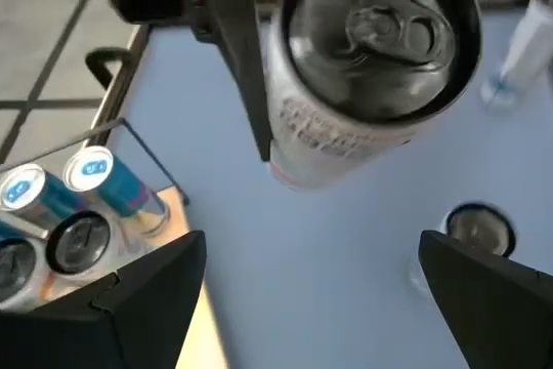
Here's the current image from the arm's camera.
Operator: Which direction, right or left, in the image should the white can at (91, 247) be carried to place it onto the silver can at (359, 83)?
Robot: Right
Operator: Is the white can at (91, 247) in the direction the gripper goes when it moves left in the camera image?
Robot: Yes
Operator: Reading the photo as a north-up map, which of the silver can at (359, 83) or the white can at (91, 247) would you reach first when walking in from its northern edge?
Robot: The silver can
